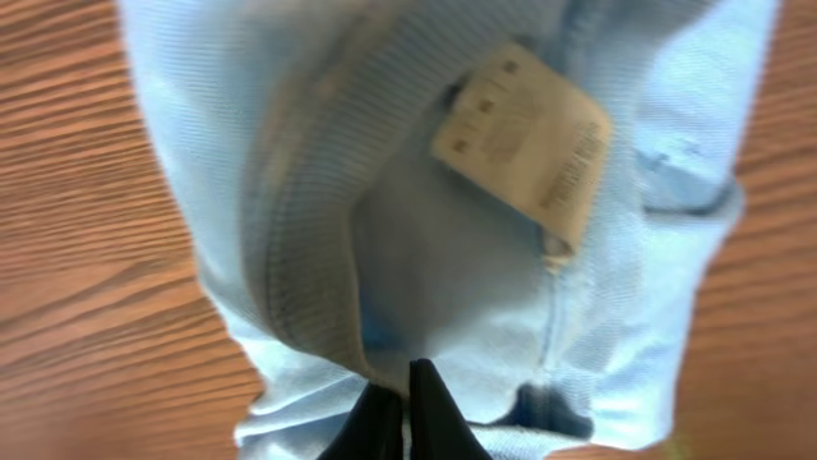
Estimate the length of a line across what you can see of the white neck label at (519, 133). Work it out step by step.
Actual size ≈ 5.4 cm
Edges: (467, 82), (592, 205)
Size in pixels = √((592 − 467)² + (205 − 82)²) = 175 px
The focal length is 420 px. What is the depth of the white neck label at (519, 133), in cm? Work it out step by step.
Distance = focal length × actual size ÷ size in pixels = 420 × 5.4 ÷ 175 = 13.0 cm
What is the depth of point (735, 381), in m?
0.172
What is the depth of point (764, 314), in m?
0.157
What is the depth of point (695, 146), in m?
0.126
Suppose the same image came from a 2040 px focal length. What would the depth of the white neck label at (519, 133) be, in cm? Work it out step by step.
Distance = focal length × actual size ÷ size in pixels = 2040 × 5.4 ÷ 175 = 62.9 cm
